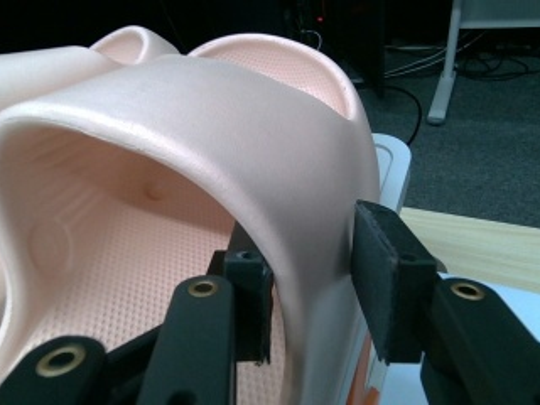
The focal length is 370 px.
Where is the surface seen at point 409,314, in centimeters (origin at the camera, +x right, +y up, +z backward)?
(2.8, -2.2, -7.3)

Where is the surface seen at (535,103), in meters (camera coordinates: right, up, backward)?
(1.111, 0.413, -1.502)

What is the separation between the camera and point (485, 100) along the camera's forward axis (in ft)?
5.202

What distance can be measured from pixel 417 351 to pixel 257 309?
34 mm

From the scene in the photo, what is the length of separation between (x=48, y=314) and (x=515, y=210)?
1.359m

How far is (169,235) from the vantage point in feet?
0.578

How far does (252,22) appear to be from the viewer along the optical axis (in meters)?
1.453

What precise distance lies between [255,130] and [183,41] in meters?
1.461

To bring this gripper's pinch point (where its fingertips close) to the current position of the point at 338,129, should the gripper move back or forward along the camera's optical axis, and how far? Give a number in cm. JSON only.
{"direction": "forward", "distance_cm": 2.7}

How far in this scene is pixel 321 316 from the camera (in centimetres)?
9.0

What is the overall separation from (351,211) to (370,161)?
0.172ft

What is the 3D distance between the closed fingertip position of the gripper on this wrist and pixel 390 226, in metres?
0.031

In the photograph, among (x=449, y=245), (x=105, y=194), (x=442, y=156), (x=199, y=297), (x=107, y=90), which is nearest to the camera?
(x=199, y=297)

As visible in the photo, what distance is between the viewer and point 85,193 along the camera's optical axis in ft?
0.477

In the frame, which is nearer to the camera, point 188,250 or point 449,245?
point 188,250

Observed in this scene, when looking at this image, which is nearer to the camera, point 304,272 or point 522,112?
point 304,272

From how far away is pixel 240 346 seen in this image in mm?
78

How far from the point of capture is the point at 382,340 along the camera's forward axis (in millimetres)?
77

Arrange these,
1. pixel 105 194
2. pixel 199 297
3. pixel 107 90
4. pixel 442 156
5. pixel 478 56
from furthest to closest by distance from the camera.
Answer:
pixel 478 56 > pixel 442 156 > pixel 105 194 > pixel 107 90 > pixel 199 297

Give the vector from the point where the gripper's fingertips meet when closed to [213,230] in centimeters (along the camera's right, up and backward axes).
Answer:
(-3.8, -0.7, -6.7)

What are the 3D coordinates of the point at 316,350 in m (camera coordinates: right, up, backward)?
(0.011, -0.036, -0.089)

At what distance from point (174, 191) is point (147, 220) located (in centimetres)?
1.9

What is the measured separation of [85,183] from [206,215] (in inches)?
2.27

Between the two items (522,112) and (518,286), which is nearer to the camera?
(518,286)

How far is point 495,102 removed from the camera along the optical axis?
1565mm

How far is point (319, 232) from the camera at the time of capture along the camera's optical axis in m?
0.092

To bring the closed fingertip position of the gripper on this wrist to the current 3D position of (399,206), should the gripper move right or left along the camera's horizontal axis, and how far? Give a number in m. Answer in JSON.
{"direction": "right", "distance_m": 0.051}
